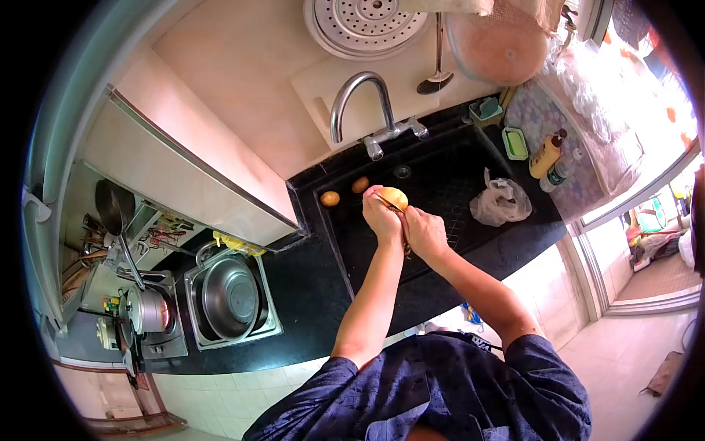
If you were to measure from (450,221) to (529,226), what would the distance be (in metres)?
0.282

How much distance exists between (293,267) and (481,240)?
2.030 feet

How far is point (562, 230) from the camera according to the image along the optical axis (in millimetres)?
547

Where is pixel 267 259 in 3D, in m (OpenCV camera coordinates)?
(-0.352, 0.140, 0.747)

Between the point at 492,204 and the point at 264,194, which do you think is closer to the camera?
the point at 264,194

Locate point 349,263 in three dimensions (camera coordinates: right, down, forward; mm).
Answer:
(-56, 145, 753)

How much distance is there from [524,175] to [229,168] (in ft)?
2.908

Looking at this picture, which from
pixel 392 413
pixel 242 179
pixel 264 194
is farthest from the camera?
pixel 264 194

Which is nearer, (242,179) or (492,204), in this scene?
(242,179)

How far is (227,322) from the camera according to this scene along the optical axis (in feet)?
2.341

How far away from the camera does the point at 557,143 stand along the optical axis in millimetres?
478

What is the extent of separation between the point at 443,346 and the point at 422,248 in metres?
0.208

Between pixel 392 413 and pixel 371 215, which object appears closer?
pixel 392 413

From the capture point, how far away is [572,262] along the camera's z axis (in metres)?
1.028

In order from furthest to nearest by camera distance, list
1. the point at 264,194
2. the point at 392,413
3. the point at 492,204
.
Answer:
the point at 492,204 → the point at 264,194 → the point at 392,413

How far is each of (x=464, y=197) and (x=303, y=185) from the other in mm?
587

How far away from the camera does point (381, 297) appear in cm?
40.5

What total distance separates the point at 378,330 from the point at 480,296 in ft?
0.660

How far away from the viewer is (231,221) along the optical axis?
86.6 centimetres

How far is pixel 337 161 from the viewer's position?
0.752 meters

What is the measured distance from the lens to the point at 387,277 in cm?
41.4

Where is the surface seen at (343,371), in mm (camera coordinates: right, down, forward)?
(-33, 221, 275)

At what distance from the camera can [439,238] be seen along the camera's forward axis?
1.397 ft
